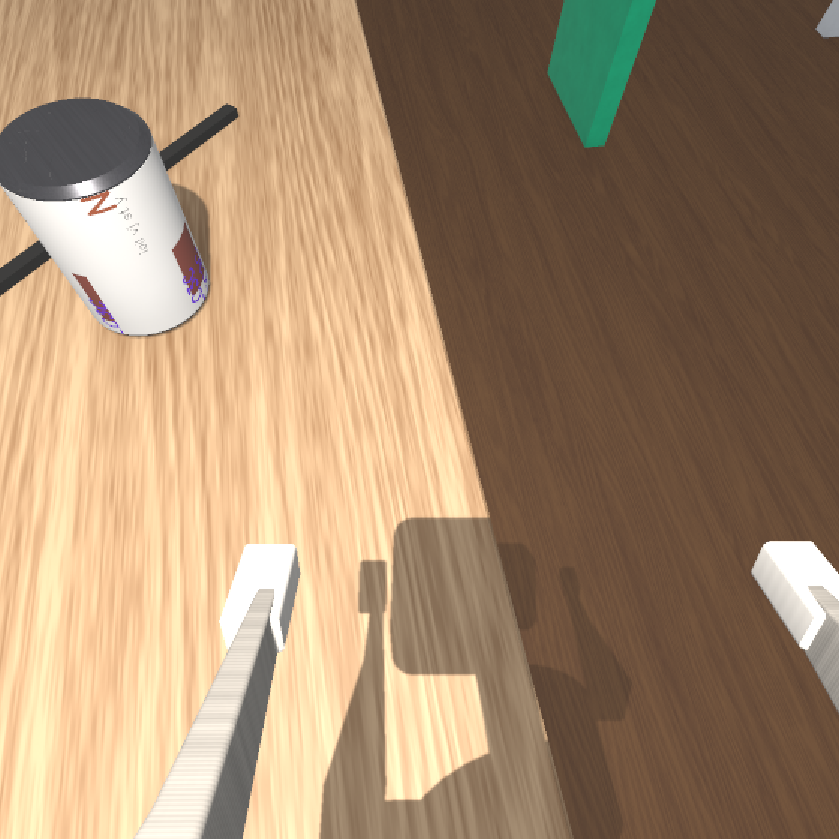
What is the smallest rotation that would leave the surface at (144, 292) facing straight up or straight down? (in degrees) Approximately 90°
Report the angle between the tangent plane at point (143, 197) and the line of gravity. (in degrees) Approximately 0°
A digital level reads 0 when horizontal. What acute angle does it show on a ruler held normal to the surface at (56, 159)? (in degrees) Approximately 90°
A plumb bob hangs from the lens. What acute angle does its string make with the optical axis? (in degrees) Approximately 29°
